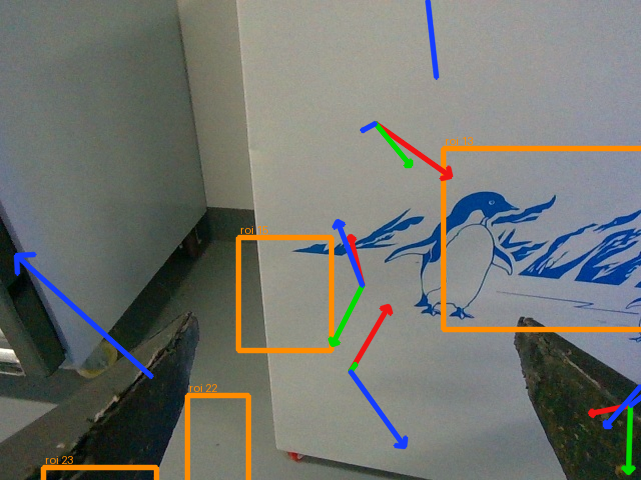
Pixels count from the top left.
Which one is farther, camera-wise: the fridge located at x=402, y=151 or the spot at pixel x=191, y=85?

the spot at pixel x=191, y=85

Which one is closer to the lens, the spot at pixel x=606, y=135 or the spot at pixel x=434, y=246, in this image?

the spot at pixel x=606, y=135

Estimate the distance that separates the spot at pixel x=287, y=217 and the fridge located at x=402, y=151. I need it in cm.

11.8 cm

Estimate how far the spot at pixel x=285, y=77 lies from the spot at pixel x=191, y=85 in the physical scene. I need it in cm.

71.7 cm

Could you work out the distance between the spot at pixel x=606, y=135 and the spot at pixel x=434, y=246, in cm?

14.7 cm

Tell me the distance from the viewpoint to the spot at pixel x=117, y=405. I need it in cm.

6.7 cm

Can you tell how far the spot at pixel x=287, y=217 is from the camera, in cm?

36.7 cm

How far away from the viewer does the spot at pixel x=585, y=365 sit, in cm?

7.8 cm

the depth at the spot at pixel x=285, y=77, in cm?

30.5 cm

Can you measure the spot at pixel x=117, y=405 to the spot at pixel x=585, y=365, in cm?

8.8 cm

